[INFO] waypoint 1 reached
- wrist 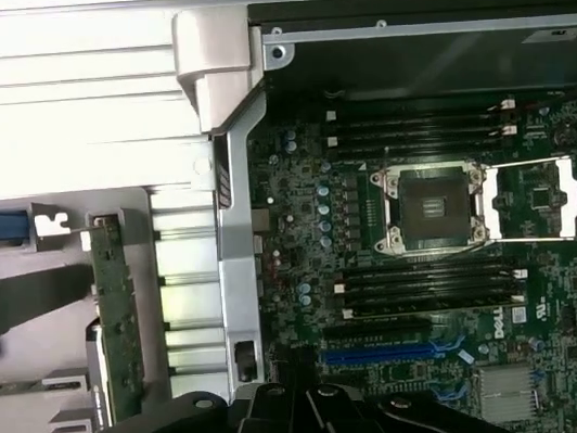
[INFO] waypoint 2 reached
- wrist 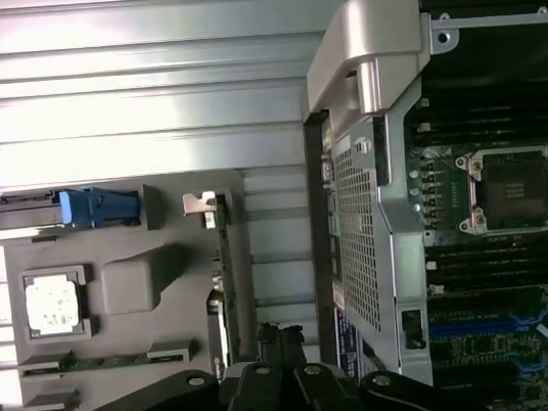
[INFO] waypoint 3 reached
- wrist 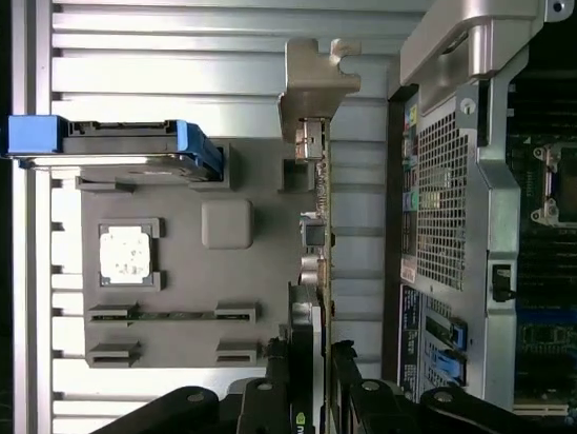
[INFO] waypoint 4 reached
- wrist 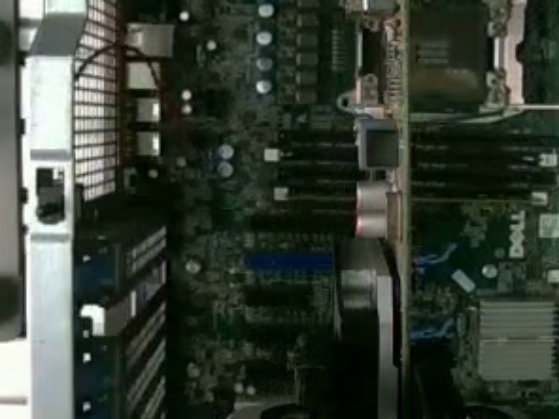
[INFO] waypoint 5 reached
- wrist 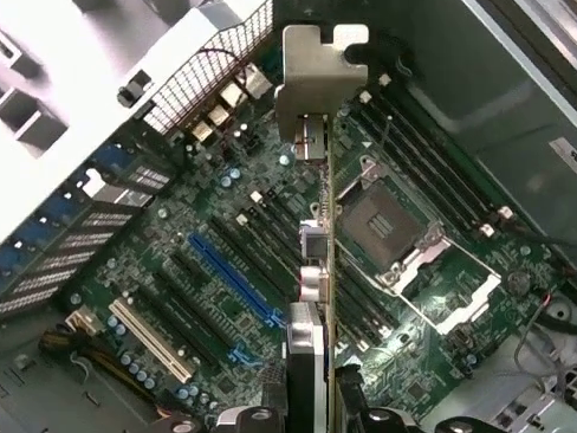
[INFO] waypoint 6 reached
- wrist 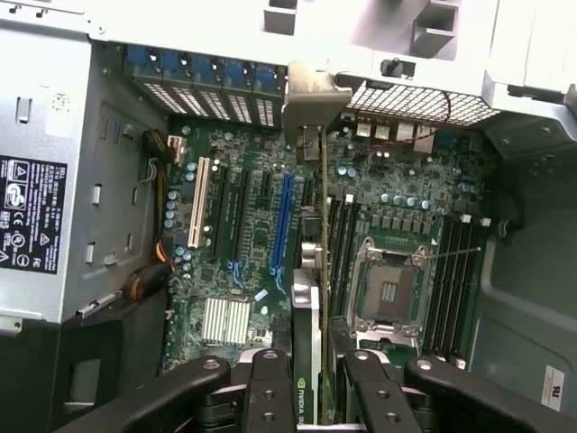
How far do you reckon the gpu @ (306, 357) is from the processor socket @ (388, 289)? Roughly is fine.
24 centimetres
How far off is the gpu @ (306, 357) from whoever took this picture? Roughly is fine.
14 centimetres
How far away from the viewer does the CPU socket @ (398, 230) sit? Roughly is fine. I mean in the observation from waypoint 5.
38 centimetres
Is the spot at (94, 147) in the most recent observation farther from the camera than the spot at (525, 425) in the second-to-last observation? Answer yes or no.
no
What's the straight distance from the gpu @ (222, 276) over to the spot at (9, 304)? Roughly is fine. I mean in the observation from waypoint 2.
22 centimetres
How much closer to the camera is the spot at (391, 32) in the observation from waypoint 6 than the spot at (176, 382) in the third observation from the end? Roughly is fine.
7 centimetres
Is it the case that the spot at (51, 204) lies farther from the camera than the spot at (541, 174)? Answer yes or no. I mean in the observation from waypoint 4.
no
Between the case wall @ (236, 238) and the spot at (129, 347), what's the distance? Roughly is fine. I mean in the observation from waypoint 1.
17 centimetres
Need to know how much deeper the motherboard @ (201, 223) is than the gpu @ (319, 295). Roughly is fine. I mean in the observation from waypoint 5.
22 centimetres
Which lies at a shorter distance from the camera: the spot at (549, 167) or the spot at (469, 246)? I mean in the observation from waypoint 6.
the spot at (549, 167)
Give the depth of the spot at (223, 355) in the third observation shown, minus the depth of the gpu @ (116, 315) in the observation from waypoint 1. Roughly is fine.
6 centimetres
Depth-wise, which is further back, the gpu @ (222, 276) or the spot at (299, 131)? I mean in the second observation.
the spot at (299, 131)
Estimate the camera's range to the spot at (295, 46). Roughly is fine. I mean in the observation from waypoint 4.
40 centimetres
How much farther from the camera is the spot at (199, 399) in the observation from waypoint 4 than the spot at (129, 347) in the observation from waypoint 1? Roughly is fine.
12 centimetres
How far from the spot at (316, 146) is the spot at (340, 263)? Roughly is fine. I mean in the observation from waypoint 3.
25 centimetres
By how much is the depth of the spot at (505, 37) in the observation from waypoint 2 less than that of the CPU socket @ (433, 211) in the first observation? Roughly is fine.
13 centimetres
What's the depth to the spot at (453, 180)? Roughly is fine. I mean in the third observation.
26 centimetres
